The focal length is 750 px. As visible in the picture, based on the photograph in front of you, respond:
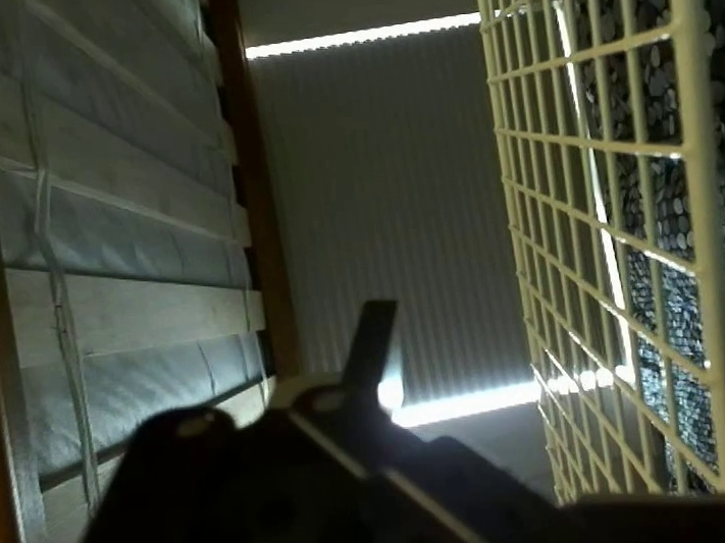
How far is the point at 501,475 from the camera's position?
91mm

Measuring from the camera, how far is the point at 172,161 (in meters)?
1.02

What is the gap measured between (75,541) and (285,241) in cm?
96.5

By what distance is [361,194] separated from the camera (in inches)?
59.56

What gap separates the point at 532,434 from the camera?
4.903 feet

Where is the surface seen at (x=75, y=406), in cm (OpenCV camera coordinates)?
(-22.3, 10.6, 62.8)

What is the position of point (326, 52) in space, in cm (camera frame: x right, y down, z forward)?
(-7.0, -44.6, 152.5)

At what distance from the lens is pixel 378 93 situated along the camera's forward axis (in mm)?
1518

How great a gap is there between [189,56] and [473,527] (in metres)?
1.24

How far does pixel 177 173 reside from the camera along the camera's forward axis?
3.396ft

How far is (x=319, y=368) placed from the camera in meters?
1.51

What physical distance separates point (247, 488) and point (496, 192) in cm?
143.2

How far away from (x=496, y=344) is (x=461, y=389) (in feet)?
0.37

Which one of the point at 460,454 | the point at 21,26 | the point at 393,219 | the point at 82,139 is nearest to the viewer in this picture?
the point at 460,454

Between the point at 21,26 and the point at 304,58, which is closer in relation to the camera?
the point at 21,26

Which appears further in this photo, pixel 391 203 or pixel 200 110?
pixel 391 203

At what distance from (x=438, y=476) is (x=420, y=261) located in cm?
142.0

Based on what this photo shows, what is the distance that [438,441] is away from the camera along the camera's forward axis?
3.89 inches

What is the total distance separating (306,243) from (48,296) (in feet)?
3.00

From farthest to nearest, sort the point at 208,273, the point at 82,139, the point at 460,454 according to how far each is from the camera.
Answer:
1. the point at 208,273
2. the point at 82,139
3. the point at 460,454

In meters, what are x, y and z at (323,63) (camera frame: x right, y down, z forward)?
(-0.076, -0.423, 1.524)

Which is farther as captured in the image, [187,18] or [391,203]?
[391,203]

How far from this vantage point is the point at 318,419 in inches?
4.44
